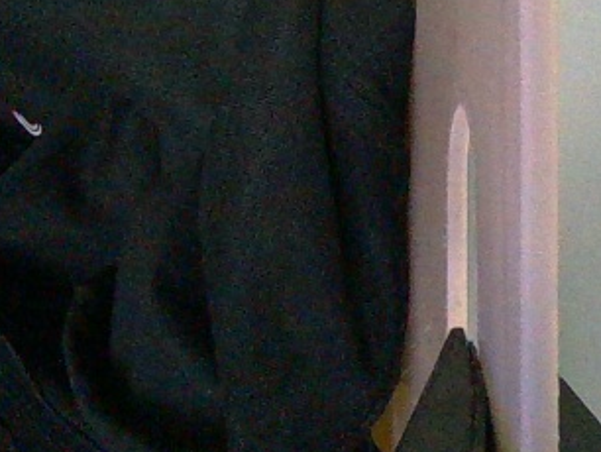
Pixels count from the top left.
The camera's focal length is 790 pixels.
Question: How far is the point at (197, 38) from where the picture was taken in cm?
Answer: 21

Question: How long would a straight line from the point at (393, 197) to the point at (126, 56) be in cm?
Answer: 9

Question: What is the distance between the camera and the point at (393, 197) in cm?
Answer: 18

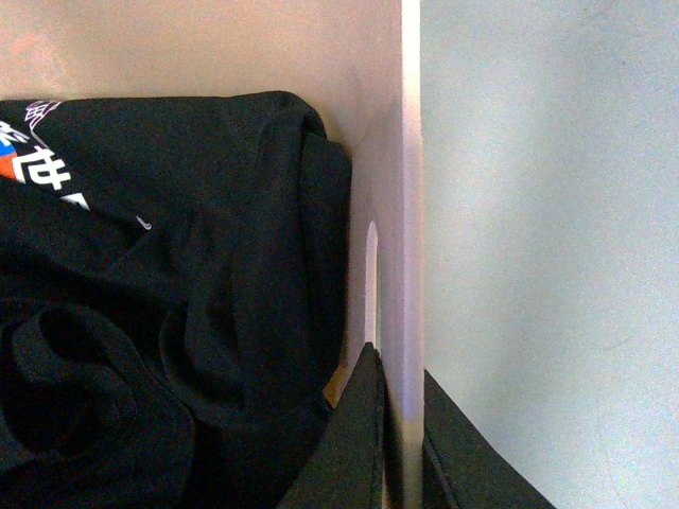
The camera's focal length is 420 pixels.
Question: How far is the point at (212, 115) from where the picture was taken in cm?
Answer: 21

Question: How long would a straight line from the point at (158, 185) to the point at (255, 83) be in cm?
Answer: 7

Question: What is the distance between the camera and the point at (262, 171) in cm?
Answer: 18

